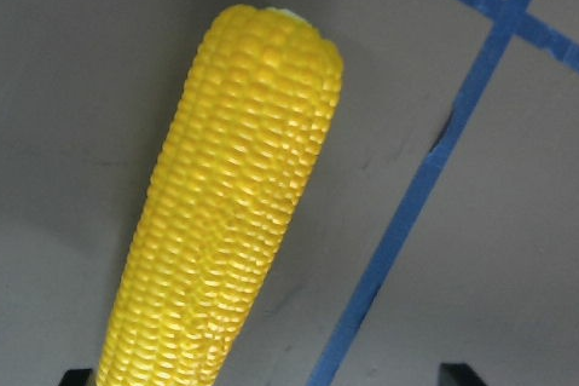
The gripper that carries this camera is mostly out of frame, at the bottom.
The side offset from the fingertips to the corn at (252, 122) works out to 0.2 cm left.
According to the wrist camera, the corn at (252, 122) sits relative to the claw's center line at 7.3 cm up.
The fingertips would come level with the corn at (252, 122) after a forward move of 2.1 cm.
